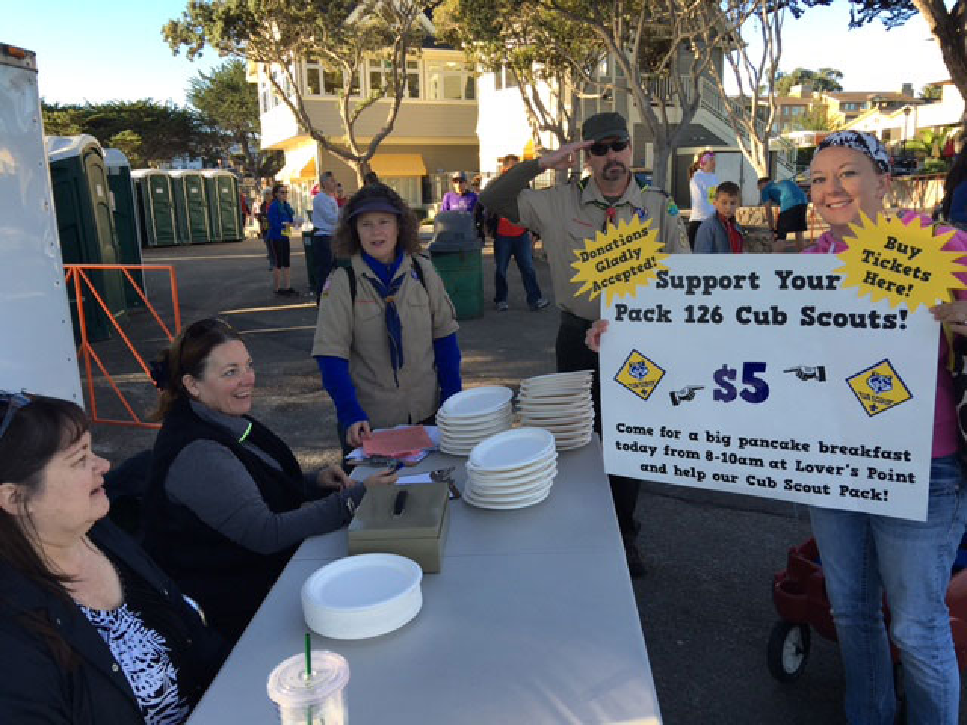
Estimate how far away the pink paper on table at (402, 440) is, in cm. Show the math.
Edge pixels: (361, 448), (431, 438)
Real span ~ 30.8 cm
Apparent span = sqrt((431 - 361)**2 + (448 - 438)**2) = 71 px
Focal length ~ 750 px
Depth = focal length * real span / apparent span = 750 * 30.8 / 71 = 325.4 cm
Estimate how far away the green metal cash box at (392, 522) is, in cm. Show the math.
Edge pixels: (347, 528), (446, 528)
Real span ~ 28.6 cm
Apparent span = 446 - 347 = 99 px
Depth = focal length * real span / apparent span = 750 * 28.6 / 99 = 216.7 cm
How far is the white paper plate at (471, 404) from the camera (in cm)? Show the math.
Edge pixels: (438, 411), (513, 396)
Real span ~ 33.7 cm
Apparent span = sqrt((513 - 438)**2 + (411 - 396)**2) = 76 px
Depth = focal length * real span / apparent span = 750 * 33.7 / 76 = 332.6 cm
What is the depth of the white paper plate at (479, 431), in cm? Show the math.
Edge pixels: (437, 431), (510, 427)
Real span ~ 30.7 cm
Apparent span = sqrt((510 - 437)**2 + (431 - 427)**2) = 73 px
Depth = focal length * real span / apparent span = 750 * 30.7 / 73 = 315.4 cm
